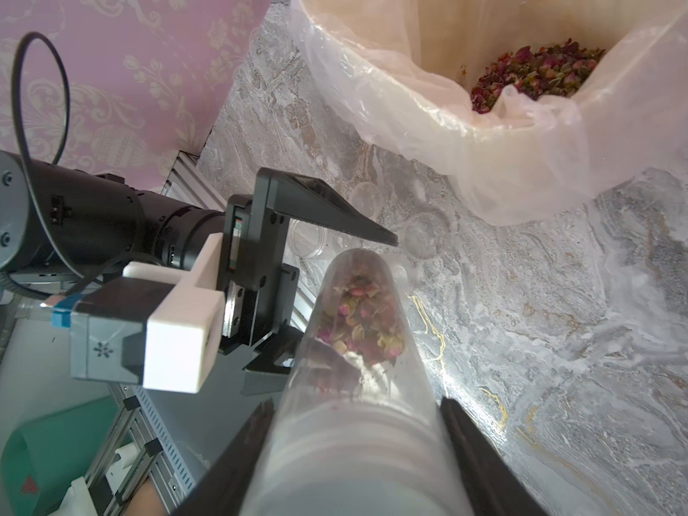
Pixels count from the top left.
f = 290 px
1. The spot at pixel (59, 403) nearer to the lens than the spot at pixel (206, 228)? (Y/N)
N
2. Distance from camera to the spot at pixel (662, 258) minus distance to the spot at pixel (406, 70): what is it?
13.5 centimetres
3. Depth to the spot at pixel (260, 425), please.
8.3 centimetres
4. Which is closer to the camera if you compare the spot at pixel (267, 173) and the spot at pixel (460, 283)?
the spot at pixel (267, 173)
5. Using depth, how far is the spot at pixel (260, 425) from the spot at pixel (406, 70)?
16.4 centimetres
